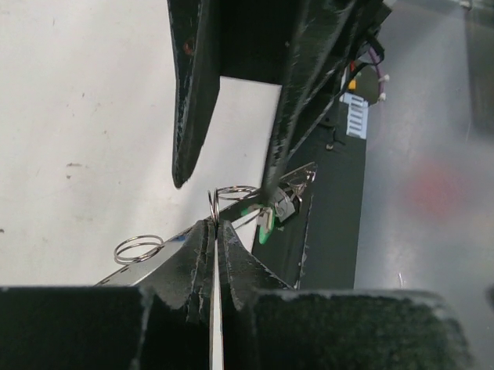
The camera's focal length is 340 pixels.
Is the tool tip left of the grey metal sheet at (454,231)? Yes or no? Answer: yes
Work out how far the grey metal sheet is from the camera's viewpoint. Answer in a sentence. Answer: In camera coordinates, the grey metal sheet has a depth of 446 mm.
